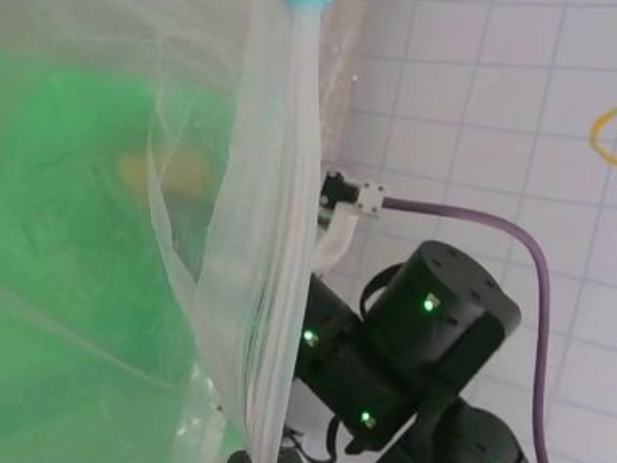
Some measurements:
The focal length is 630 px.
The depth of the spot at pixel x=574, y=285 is 70.2 cm.
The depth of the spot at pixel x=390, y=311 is 35.9 cm.
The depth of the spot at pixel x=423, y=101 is 79.0 cm.
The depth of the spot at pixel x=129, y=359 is 34.4 cm.
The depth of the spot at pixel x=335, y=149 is 74.7 cm.
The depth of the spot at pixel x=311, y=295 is 39.8 cm.
